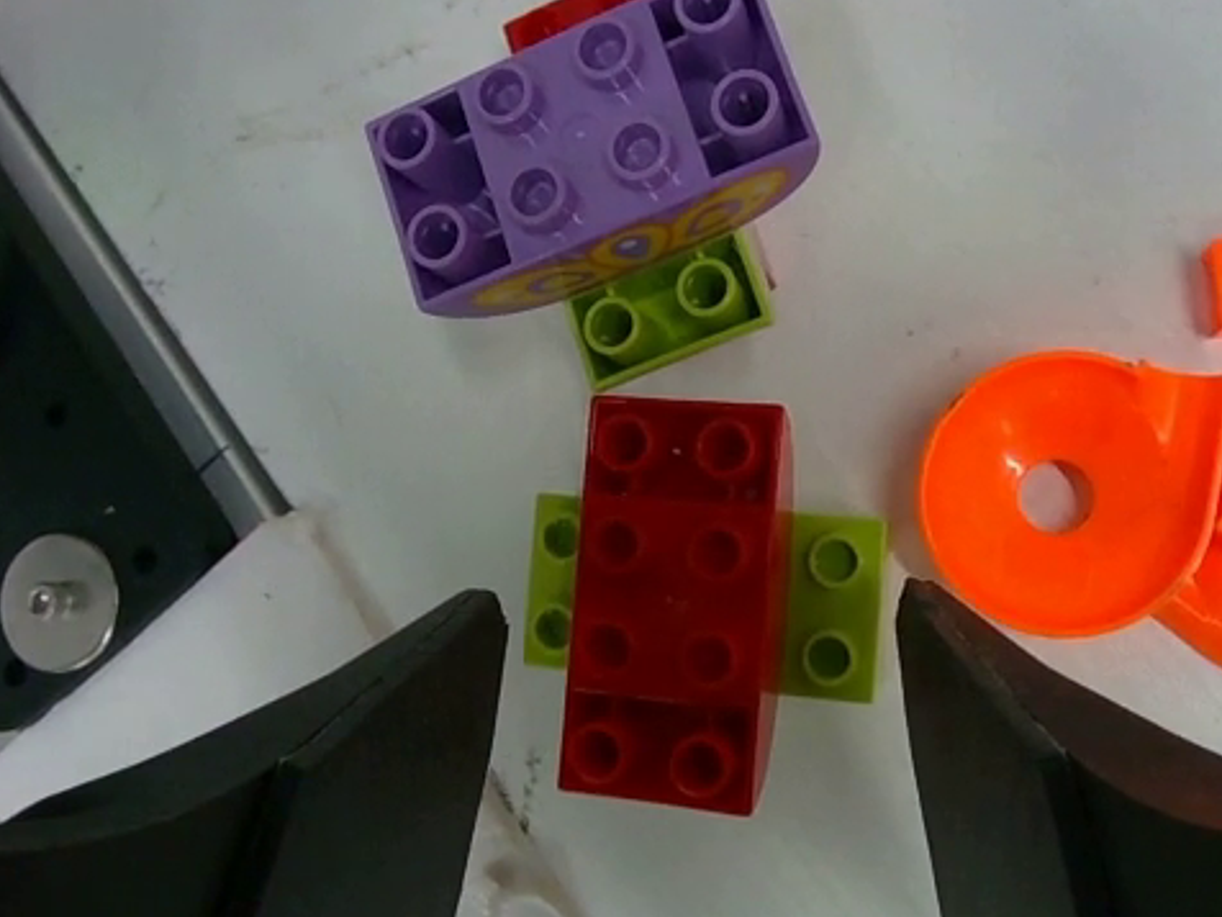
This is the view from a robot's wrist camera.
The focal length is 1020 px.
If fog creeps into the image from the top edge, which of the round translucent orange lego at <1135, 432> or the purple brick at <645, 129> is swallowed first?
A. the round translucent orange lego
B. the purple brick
B
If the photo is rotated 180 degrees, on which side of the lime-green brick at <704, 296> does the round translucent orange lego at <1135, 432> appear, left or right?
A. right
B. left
B
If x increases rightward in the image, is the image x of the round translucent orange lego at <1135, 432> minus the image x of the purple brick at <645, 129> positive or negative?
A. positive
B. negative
A
